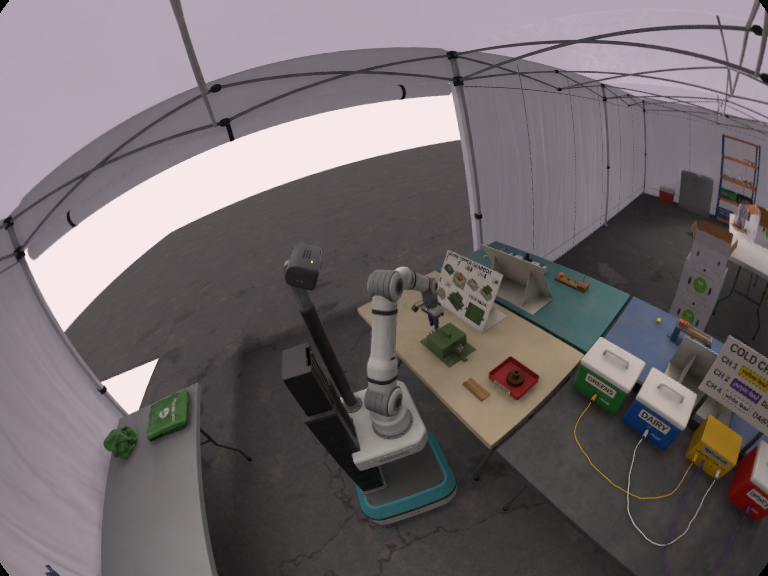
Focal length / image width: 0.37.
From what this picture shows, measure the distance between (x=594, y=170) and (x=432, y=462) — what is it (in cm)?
400.1

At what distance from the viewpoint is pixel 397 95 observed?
4.825ft

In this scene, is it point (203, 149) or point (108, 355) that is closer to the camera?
point (203, 149)

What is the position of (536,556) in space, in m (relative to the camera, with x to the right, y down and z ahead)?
(0.759, 1.336, 0.813)

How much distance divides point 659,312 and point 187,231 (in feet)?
62.134

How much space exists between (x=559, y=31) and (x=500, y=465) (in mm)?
3079

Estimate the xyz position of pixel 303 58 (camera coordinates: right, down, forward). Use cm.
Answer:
(-43.9, -125.2, 115.6)

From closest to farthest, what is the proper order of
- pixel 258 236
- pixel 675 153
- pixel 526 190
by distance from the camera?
1. pixel 526 190
2. pixel 675 153
3. pixel 258 236

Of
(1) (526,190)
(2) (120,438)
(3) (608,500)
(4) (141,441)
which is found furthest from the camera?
(1) (526,190)

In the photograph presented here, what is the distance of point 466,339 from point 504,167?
164.1cm

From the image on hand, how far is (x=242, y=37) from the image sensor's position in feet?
2.555

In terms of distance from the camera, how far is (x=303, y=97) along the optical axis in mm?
1258

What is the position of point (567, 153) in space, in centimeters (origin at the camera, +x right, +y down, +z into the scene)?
(206.4, -151.3, 249.0)

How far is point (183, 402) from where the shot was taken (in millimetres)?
1206

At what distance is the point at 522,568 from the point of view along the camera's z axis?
78.3 cm

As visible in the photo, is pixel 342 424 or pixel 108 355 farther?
pixel 108 355

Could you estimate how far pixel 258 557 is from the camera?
3.355 feet

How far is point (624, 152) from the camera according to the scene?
11.056 feet

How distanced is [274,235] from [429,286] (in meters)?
6.469

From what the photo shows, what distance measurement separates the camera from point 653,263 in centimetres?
243.4

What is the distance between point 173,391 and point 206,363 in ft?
1.771

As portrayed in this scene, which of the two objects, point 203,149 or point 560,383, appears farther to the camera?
point 203,149

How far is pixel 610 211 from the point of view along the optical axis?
3603 mm
